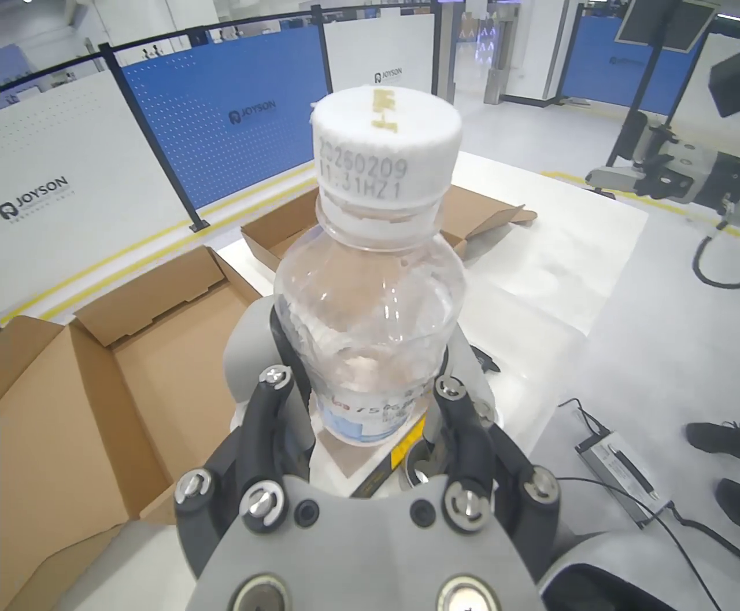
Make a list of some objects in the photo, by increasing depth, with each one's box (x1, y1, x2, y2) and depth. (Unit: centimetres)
1. open cardboard box: [242, 186, 536, 271], 50.4 cm
2. grey power adapter: [560, 399, 670, 528], 82.7 cm
3. blue barrier panel: [123, 26, 327, 208], 191.8 cm
4. white barrier panel: [324, 14, 434, 93], 242.3 cm
5. blue barrier panel: [563, 16, 698, 115], 298.2 cm

